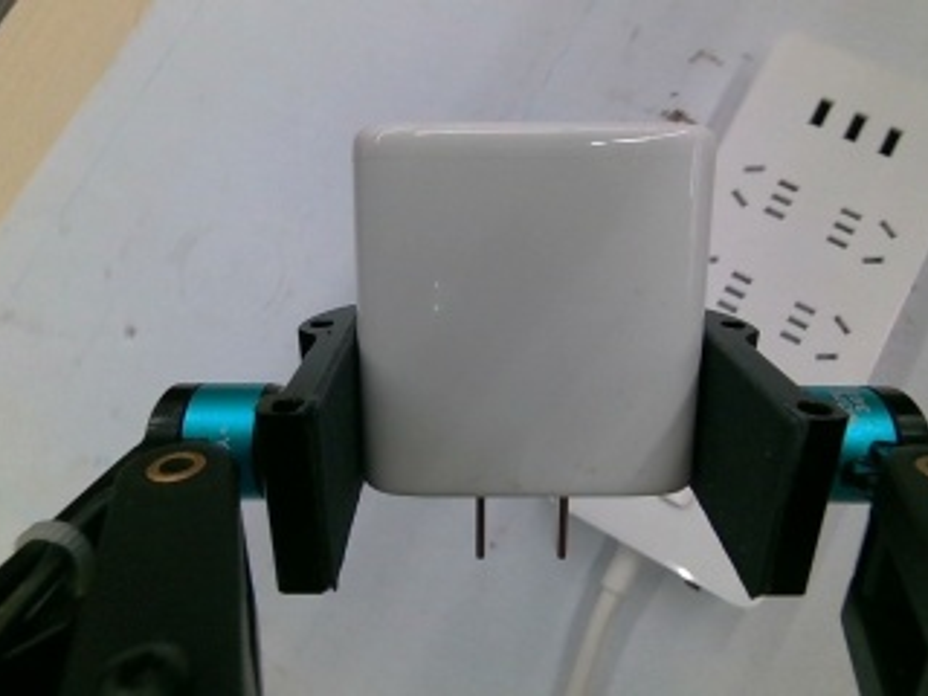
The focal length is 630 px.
Can the hand, opened 4 inches, get around the white plug-in charger at pixel column 535, row 224?
A. No
B. Yes
Answer:
B. Yes
Out of the white power strip at pixel column 851, row 140 and the white plug-in charger at pixel column 535, row 224, which is closer in?
A. the white plug-in charger
B. the white power strip
Answer:
A. the white plug-in charger
